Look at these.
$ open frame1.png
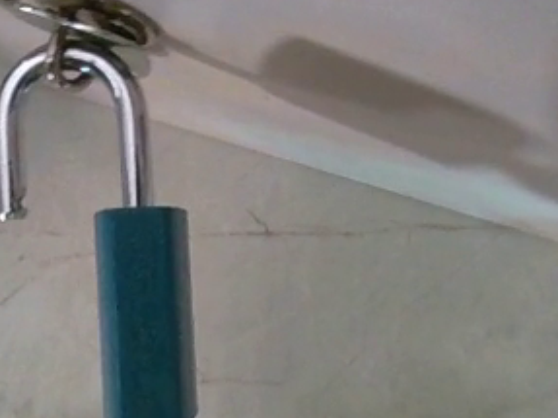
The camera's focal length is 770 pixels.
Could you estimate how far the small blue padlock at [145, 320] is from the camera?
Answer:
Approx. 8 centimeters
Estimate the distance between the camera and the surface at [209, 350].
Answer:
Approx. 14 centimeters
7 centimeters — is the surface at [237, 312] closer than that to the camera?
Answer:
No
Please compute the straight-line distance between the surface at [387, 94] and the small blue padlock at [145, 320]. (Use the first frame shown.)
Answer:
Approx. 3 centimeters
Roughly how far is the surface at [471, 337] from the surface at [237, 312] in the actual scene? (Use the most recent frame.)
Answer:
Approx. 4 centimeters
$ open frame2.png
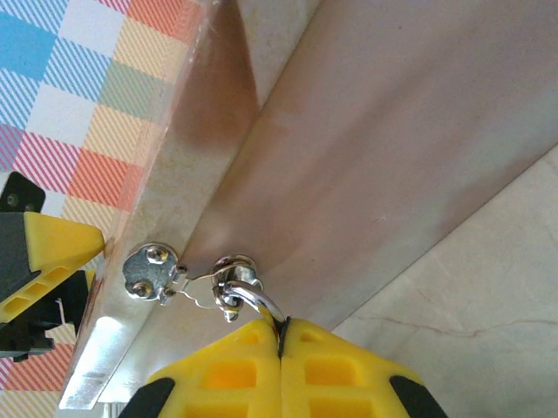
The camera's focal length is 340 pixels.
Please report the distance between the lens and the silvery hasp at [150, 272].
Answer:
Approx. 9 centimeters
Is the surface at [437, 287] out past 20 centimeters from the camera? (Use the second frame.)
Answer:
No
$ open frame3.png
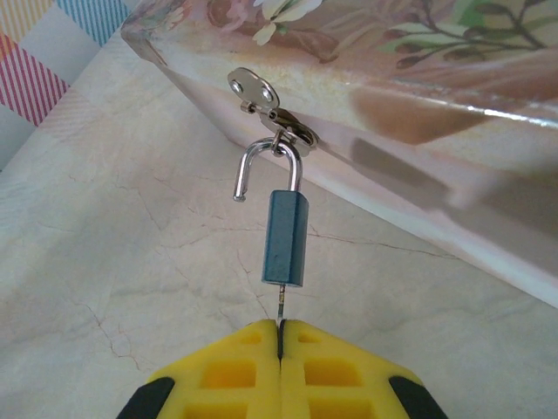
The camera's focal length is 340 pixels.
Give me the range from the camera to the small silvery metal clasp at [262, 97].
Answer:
Approx. 9 centimeters
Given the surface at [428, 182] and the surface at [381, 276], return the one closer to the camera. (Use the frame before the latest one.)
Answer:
The surface at [428, 182]
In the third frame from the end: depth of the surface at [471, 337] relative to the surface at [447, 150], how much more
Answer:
Approx. 2 centimeters
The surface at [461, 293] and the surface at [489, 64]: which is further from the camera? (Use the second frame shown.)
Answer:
The surface at [461, 293]
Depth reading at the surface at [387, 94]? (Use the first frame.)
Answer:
Approx. 8 centimeters
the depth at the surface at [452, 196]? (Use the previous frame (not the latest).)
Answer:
Approx. 9 centimeters
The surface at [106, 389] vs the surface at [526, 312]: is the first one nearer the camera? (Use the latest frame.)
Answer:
No
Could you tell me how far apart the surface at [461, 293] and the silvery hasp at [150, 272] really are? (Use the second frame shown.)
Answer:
Approx. 9 centimeters
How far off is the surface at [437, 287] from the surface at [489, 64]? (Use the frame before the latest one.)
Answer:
Approx. 6 centimeters
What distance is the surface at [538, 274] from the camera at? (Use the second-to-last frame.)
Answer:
Approx. 8 centimeters
